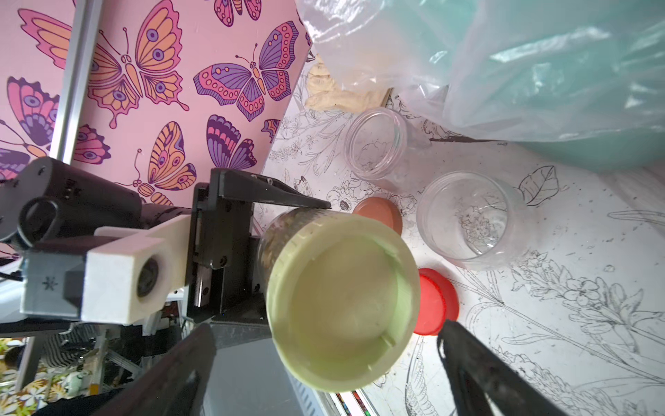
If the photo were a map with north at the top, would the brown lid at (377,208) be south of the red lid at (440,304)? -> No
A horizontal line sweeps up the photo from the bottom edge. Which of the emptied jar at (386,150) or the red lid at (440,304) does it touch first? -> The red lid
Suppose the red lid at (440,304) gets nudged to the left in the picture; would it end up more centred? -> Yes
